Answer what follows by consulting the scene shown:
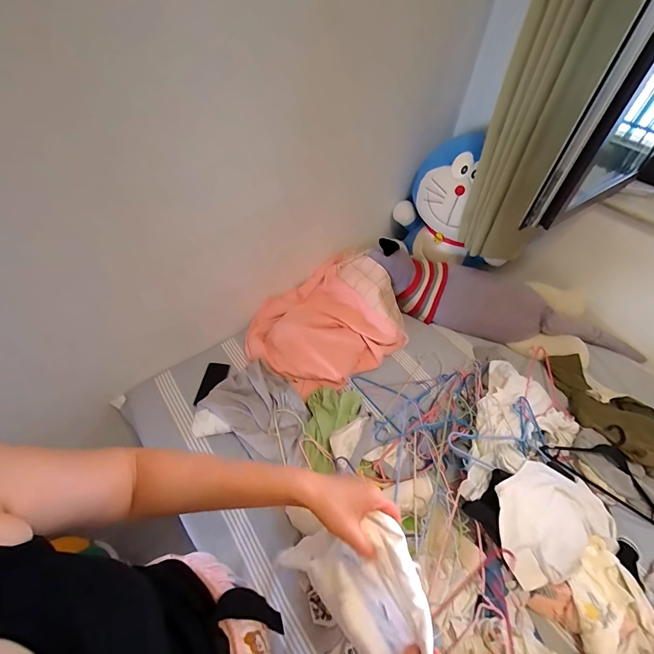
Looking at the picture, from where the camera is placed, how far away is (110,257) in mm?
688

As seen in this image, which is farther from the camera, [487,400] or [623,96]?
[487,400]

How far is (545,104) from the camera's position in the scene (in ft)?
2.913

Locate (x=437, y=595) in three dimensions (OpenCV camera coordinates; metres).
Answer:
(0.232, 0.565, 0.714)

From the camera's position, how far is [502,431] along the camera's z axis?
92.8 cm

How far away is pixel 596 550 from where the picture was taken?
79.8cm

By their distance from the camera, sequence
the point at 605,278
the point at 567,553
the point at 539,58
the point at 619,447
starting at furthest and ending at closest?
the point at 605,278, the point at 619,447, the point at 539,58, the point at 567,553

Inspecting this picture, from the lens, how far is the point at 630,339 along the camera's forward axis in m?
1.203

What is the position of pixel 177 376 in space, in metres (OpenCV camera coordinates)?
(-0.524, 0.173, 1.191)

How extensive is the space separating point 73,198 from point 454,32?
1175mm

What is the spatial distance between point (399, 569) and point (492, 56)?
5.005 feet

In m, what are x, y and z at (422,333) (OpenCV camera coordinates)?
(0.366, 0.026, 1.302)

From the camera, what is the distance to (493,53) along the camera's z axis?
1168 millimetres

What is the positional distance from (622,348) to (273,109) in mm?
1409

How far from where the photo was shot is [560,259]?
1.147 meters

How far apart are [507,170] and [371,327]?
0.634m

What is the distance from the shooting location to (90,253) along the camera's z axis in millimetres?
660

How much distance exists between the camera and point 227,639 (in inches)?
14.85

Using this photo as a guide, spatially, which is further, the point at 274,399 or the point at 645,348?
the point at 645,348

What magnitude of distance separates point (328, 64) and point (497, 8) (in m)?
1.065

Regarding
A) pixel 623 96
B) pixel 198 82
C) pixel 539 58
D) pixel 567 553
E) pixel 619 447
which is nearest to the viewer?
pixel 198 82

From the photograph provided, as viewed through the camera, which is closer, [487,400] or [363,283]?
[487,400]

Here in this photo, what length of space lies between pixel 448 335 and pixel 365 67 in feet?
3.166
